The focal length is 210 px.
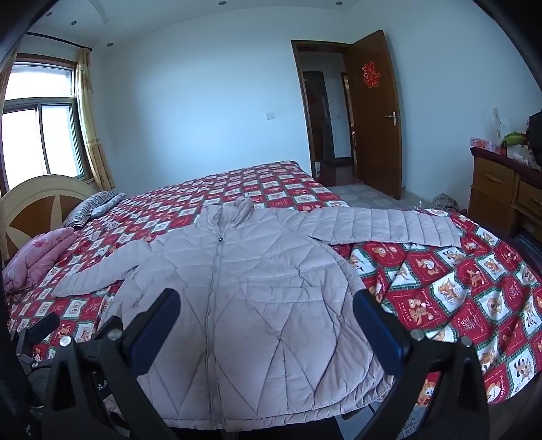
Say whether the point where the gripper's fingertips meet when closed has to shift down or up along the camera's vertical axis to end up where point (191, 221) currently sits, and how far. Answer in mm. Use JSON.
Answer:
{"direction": "up", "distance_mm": 65}

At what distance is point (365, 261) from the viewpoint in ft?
1.01

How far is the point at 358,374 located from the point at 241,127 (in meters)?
2.34

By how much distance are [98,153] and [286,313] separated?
224.3cm

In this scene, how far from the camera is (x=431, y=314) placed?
191 mm

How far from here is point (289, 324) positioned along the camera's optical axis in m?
0.24

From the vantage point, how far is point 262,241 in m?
0.44

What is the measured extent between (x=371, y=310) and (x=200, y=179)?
152.6 cm

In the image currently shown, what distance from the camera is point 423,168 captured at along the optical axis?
1468mm

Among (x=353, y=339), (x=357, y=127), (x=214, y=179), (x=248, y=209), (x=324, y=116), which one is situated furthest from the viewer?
(x=324, y=116)

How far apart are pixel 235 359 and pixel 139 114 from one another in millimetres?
2616

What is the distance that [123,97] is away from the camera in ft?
5.43

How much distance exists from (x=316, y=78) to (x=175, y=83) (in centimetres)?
265.5

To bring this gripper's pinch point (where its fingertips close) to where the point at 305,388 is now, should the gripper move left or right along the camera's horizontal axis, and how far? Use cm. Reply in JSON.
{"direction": "right", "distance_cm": 4.1}

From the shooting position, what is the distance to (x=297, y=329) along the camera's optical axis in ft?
0.75

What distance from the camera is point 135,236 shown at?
2.302 ft

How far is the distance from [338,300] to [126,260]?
50.9 centimetres

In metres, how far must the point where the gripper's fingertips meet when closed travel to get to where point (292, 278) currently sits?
0.19

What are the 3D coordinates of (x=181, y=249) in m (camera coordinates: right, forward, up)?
(-0.201, 0.470, -0.047)

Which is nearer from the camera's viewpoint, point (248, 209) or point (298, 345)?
point (298, 345)

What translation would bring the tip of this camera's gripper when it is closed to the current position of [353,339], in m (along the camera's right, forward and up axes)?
(0.097, 0.063, -0.085)

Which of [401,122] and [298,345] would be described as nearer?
[298,345]

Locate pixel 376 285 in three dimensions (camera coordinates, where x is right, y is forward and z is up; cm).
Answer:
(15.9, 26.1, -8.1)

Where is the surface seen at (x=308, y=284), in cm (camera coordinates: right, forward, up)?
(6.3, 28.9, -7.9)

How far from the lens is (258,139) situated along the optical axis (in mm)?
2172

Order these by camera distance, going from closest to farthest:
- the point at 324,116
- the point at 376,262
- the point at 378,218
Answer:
the point at 376,262, the point at 378,218, the point at 324,116

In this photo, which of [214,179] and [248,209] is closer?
[248,209]
